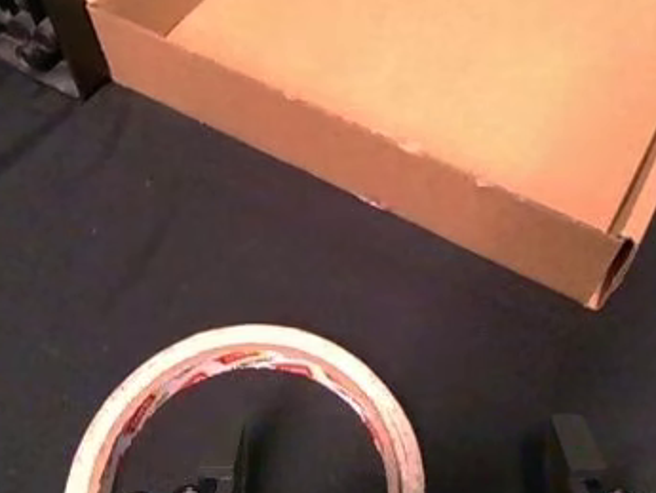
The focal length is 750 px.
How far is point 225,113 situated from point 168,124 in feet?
0.087

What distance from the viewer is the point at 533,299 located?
0.234 metres

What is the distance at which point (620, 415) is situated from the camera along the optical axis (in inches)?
8.38

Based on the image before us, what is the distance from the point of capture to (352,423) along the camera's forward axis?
21.6cm

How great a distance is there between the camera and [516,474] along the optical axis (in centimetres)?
20.5

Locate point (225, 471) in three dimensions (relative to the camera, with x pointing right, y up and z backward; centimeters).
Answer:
(-2.2, -4.9, -16.6)

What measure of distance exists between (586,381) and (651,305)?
0.036m

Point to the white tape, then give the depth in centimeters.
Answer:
(405, 484), 20.0 centimeters

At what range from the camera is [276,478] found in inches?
8.19

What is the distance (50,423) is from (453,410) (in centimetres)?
11.5

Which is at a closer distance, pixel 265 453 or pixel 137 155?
pixel 265 453

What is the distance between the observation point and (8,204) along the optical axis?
0.857 ft

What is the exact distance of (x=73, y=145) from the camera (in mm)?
275

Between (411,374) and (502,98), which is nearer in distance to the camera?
(411,374)

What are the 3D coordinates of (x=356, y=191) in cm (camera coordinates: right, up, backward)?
(1.0, 1.9, -25.5)

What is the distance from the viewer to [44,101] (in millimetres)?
287

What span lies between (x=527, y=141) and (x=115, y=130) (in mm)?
151

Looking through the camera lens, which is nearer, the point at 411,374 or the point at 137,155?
the point at 411,374
